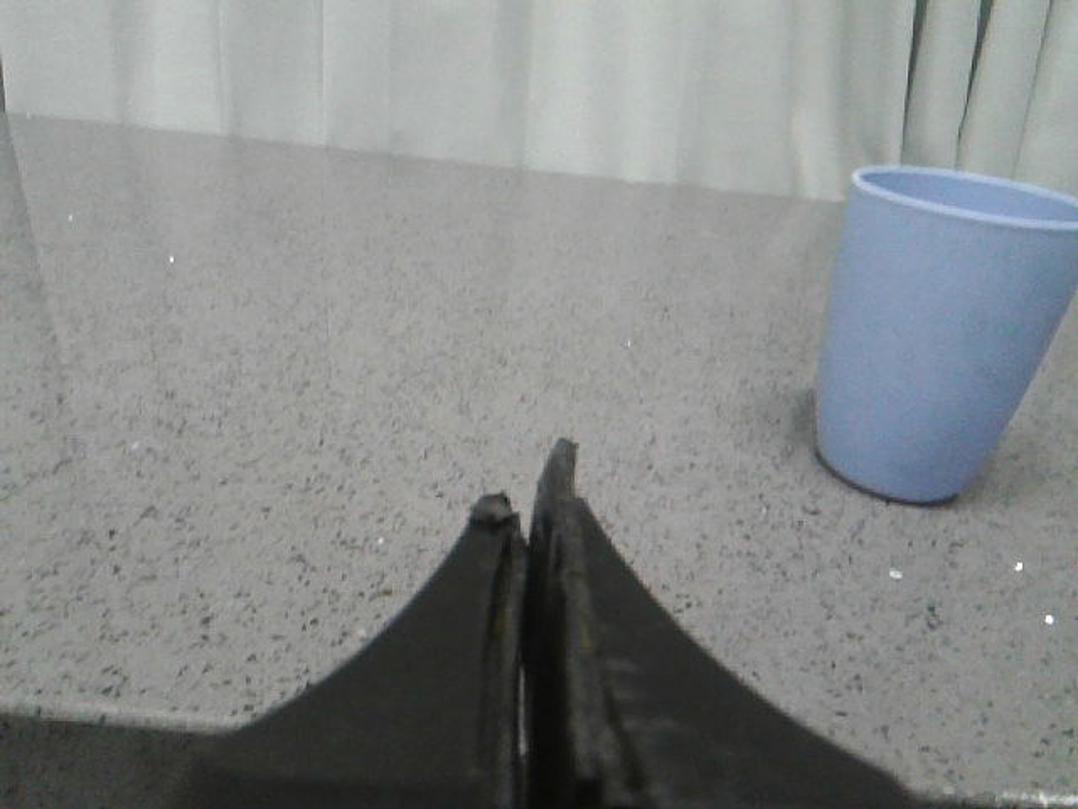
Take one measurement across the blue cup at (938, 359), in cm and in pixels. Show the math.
Physical span ≈ 12.2 cm
Edges: (910, 501), (975, 175)
Apparent span = √((975 − 910)² + (501 − 175)²) = 332 px
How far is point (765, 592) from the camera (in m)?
0.246
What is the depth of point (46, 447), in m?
0.279
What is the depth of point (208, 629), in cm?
21.1
